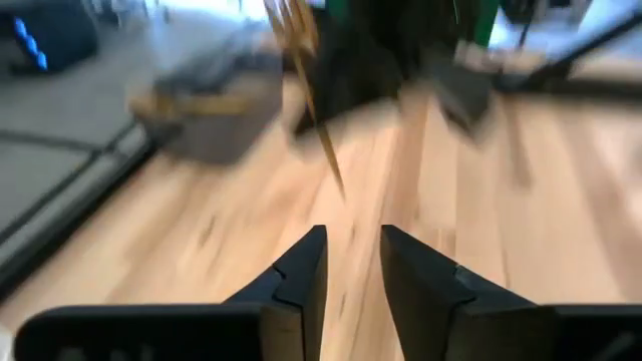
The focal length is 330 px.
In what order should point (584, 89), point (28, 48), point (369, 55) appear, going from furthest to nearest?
point (28, 48), point (584, 89), point (369, 55)

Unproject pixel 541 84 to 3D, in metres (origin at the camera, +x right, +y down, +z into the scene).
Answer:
(0.334, -0.152, 0.496)

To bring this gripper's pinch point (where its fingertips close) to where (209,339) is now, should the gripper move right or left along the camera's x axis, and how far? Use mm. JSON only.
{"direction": "left", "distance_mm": 23}

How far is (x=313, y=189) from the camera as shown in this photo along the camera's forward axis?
390 mm

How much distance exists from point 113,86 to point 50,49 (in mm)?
638

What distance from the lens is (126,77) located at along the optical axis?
98.43 inches

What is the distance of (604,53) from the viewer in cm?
55.8

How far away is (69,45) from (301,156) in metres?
3.184

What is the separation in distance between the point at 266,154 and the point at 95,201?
0.209 meters

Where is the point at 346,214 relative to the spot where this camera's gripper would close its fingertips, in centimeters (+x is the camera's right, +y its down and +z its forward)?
(1.4, 1.5, 24.9)

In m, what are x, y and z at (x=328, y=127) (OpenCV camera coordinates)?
(0.003, -0.040, 0.233)

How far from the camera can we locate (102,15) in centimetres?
313.7

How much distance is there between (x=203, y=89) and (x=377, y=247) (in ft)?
1.261

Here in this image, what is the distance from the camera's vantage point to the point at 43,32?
2.436 metres

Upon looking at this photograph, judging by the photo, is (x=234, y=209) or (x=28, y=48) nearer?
(x=234, y=209)

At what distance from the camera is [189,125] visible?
0.384 metres

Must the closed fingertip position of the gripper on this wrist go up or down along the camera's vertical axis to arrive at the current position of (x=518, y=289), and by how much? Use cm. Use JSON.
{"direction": "down", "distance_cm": 7.5}

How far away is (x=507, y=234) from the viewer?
328 mm

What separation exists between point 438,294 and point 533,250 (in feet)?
1.019

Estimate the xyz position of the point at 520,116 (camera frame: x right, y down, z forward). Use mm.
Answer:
(285, -97, 470)

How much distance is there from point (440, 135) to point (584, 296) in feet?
0.802

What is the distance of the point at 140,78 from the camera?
2.474m

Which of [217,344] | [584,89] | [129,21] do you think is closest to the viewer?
[217,344]

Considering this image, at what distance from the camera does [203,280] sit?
30.9cm

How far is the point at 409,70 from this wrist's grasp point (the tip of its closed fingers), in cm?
14.0

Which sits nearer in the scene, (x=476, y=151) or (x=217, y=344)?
(x=217, y=344)

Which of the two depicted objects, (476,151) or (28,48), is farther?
(28,48)
